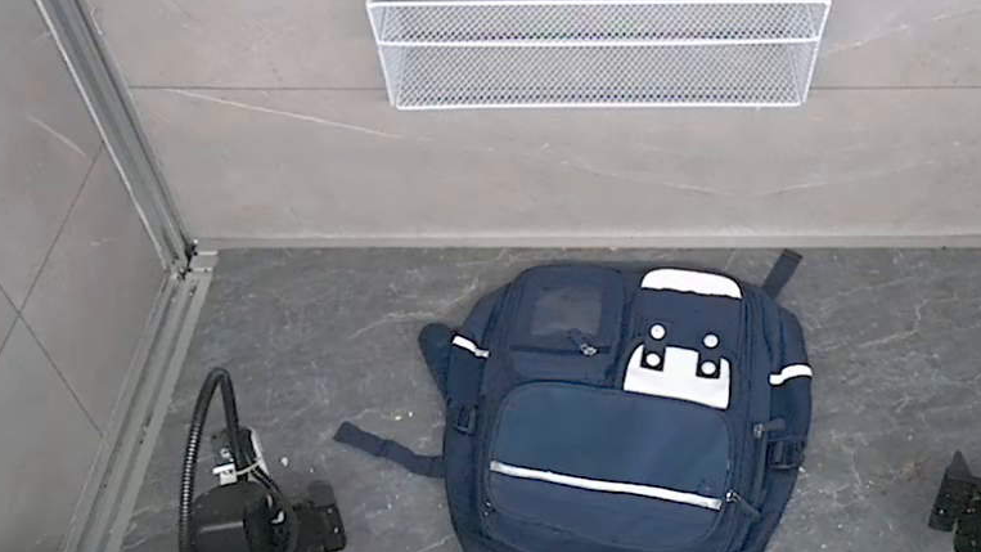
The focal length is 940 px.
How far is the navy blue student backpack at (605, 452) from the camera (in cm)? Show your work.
Real size ≈ 43.6 cm
Opposite edges: (402, 466), (808, 437)
Size in pixels = sqrt((808 - 402)^2 + (466 - 437)^2) = 407 px
Depth = focal length * real size / size in pixels = 940 * 43.6 / 407 = 100.7 cm
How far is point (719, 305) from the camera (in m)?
1.060
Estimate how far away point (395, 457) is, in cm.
102.0
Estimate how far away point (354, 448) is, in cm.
103.2
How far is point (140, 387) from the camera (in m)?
1.149
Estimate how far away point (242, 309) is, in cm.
116.9
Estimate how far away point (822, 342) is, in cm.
113.5
